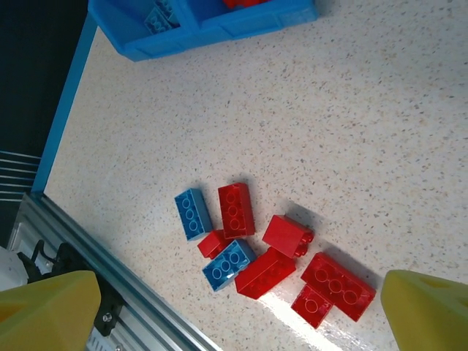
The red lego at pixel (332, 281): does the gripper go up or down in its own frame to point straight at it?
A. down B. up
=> A. down
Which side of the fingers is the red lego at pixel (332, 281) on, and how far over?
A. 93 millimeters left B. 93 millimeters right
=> B. 93 millimeters right
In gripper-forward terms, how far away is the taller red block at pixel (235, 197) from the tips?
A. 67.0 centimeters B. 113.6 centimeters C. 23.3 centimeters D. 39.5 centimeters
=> C. 23.3 centimeters
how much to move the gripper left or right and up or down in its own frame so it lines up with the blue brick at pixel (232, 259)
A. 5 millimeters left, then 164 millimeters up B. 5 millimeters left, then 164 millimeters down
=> B. 5 millimeters left, then 164 millimeters down
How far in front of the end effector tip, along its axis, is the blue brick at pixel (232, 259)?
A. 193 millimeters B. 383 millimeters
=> A. 193 millimeters
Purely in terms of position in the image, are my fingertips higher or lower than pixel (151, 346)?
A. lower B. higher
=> B. higher
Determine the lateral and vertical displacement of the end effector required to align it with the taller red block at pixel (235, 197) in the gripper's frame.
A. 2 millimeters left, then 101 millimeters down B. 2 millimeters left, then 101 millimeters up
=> A. 2 millimeters left, then 101 millimeters down
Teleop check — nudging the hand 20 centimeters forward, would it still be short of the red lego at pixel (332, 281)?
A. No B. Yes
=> A. No
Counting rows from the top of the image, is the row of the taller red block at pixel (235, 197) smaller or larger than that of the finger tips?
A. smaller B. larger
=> A. smaller
